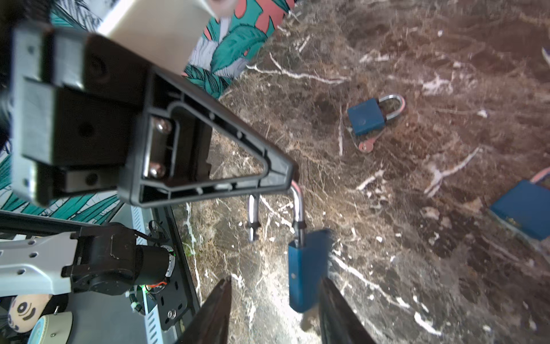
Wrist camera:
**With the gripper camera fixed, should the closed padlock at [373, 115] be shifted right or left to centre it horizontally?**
Left.

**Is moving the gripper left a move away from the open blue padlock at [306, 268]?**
Yes.

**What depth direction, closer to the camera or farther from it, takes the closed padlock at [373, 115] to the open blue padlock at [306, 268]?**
Closer.

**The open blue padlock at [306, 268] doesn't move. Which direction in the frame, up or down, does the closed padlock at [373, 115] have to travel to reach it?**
Down.

